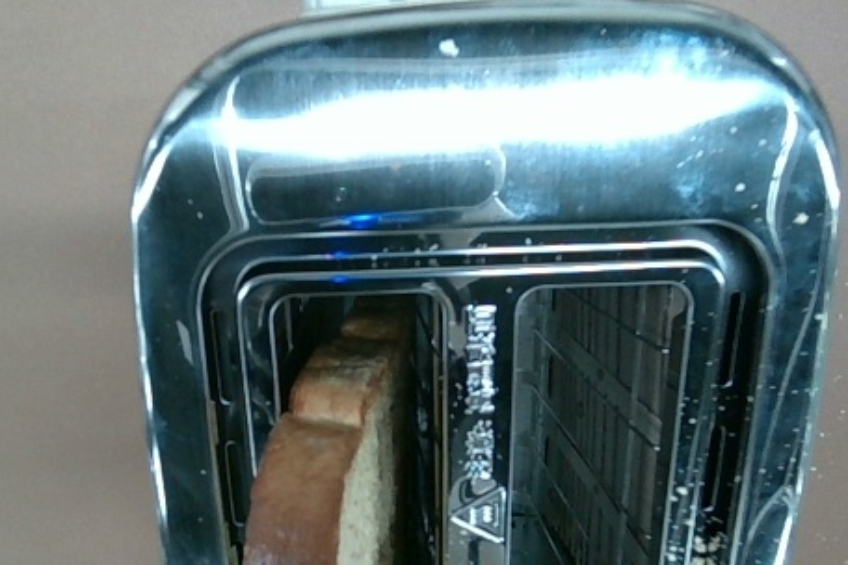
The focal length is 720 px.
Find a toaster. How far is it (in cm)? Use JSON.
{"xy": [590, 188], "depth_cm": 13.9}
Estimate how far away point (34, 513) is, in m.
0.370
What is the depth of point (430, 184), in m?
0.138
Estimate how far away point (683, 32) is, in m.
0.133
